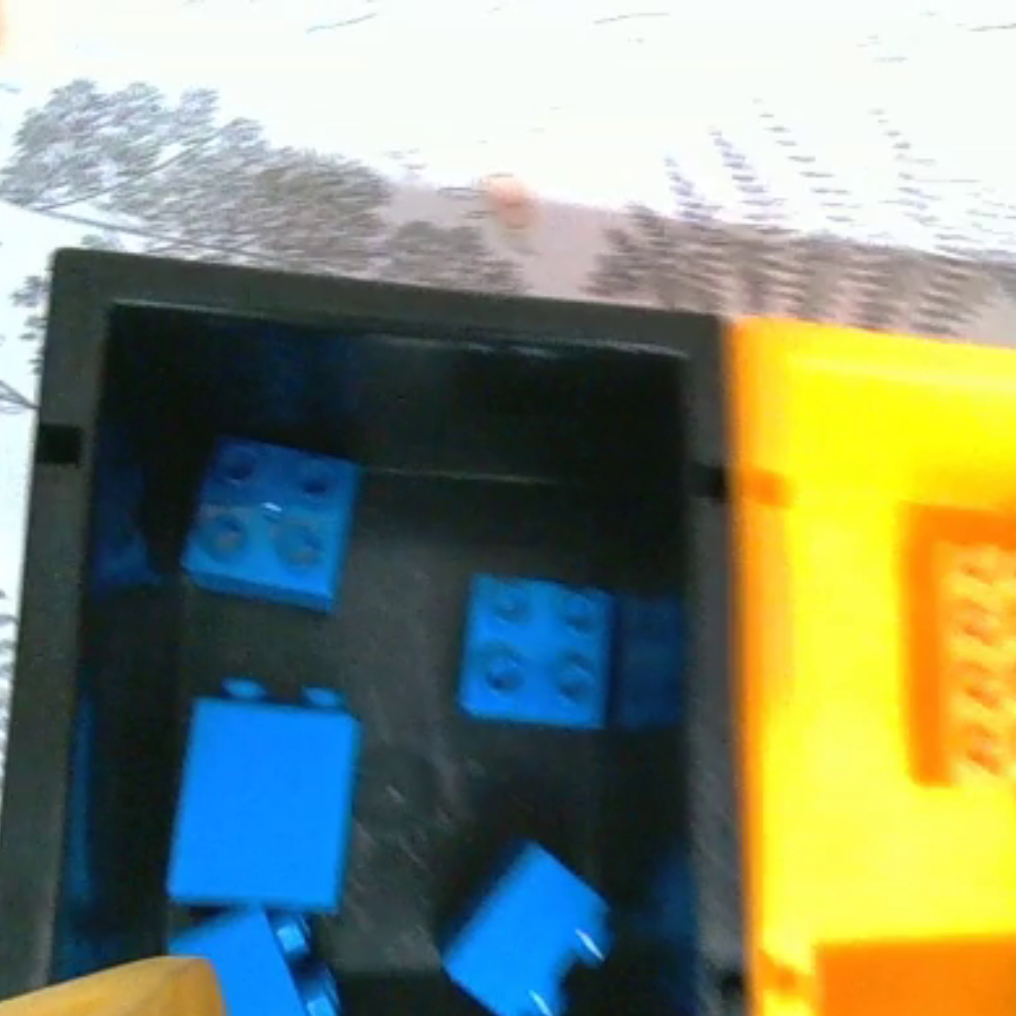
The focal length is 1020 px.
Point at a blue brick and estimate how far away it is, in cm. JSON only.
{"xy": [272, 519], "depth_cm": 22.2}
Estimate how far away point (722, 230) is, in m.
0.29
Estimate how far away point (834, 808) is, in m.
0.26
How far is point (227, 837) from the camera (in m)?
0.20
